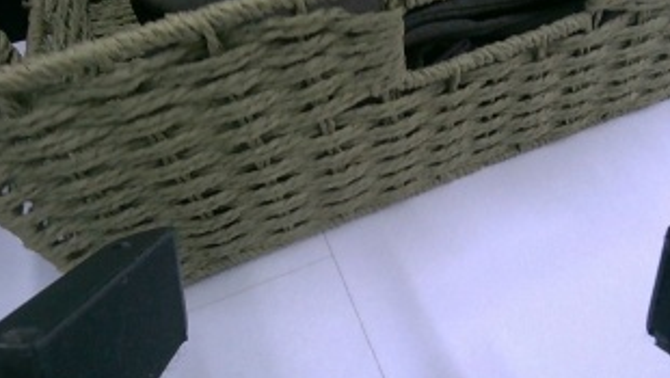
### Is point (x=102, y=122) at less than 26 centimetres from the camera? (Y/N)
Y

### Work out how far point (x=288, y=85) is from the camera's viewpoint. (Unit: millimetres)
It's roughly 161 millimetres from the lens.

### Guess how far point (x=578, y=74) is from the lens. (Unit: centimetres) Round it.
Close to 21 centimetres.

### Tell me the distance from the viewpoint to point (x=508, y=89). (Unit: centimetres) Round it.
Maybe 20 centimetres.

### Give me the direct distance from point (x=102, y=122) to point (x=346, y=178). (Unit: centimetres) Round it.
Around 9 centimetres, point to point.

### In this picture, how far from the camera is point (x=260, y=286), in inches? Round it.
It's roughly 8 inches from the lens.

